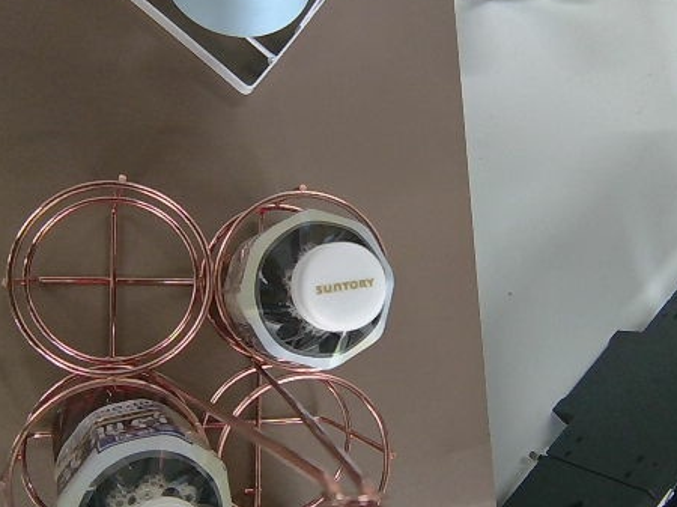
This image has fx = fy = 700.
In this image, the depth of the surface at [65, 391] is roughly 36 cm.
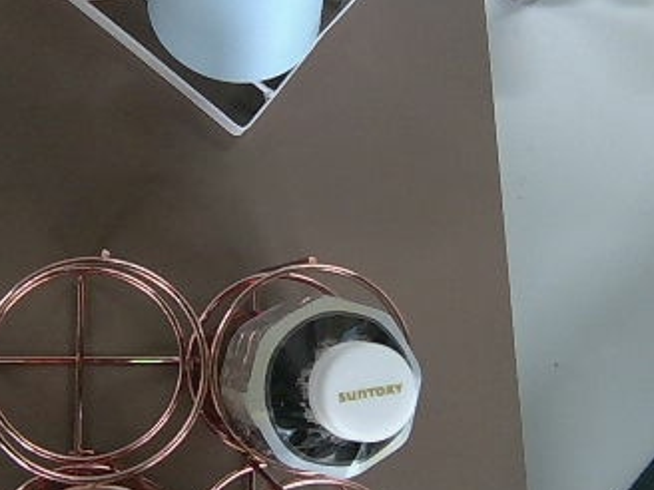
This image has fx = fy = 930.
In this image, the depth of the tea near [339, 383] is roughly 27 cm.
